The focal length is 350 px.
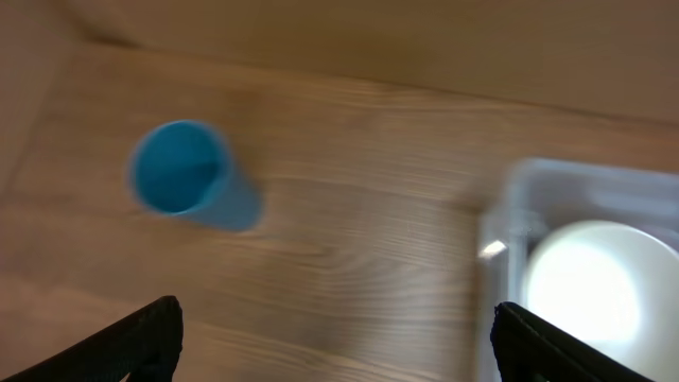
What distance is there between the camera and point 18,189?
1.647ft

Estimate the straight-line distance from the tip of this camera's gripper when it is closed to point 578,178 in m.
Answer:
0.33

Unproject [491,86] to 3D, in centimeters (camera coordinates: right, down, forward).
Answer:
(20.2, -14.2, 46.1)

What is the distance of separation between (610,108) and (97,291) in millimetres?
729

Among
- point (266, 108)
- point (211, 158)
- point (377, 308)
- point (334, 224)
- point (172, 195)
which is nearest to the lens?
point (172, 195)

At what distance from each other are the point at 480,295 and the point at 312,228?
8.93 inches

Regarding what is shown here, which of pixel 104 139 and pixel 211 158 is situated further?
pixel 104 139

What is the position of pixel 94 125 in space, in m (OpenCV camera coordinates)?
(-0.378, -0.102, 0.524)

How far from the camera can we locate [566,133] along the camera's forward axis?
47.5cm

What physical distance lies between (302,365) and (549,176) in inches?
13.50

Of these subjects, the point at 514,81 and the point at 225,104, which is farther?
the point at 225,104

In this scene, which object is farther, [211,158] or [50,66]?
[50,66]

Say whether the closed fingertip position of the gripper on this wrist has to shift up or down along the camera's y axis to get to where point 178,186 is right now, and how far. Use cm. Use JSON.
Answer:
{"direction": "up", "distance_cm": 4.1}

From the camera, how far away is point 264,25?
0.43m

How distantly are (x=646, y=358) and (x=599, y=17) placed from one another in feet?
1.12

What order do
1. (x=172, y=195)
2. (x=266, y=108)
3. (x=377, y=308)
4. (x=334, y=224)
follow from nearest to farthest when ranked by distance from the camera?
(x=172, y=195), (x=377, y=308), (x=334, y=224), (x=266, y=108)

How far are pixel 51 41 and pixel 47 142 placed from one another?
6.26 inches

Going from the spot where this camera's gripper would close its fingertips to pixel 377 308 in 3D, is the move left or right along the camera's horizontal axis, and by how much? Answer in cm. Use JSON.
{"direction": "right", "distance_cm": 4.6}

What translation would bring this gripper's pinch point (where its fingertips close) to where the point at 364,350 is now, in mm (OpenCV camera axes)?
(29, 157, 319)

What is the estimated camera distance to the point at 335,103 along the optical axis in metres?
0.51

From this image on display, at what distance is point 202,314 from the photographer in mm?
437

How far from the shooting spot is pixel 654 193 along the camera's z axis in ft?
1.08

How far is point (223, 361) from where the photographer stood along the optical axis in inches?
16.53

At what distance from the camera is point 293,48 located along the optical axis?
467 mm

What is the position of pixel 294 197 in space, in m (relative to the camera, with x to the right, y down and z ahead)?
(-0.064, 0.008, 0.472)

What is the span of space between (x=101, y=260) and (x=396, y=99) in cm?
46.8

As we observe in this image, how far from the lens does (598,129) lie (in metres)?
0.47
